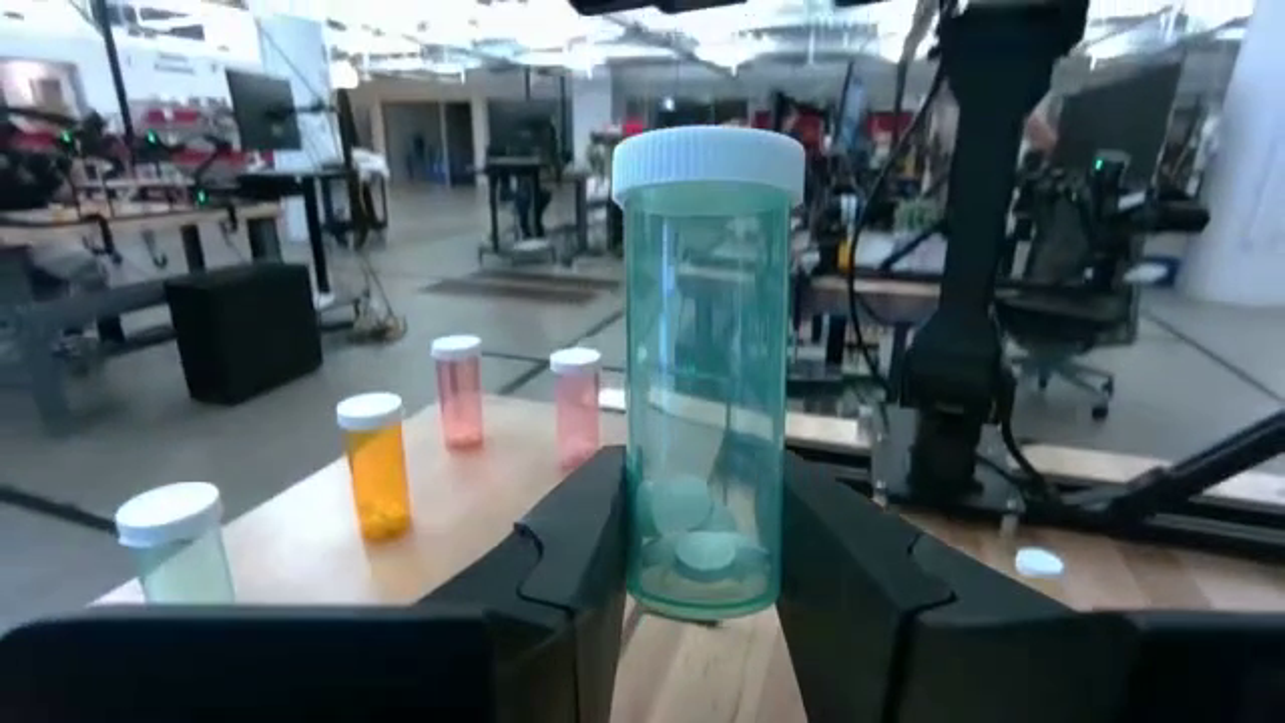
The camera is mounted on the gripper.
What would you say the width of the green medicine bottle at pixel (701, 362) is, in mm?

23mm.

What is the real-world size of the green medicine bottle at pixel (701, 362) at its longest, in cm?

6.7cm.

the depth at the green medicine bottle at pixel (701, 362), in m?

0.089m.

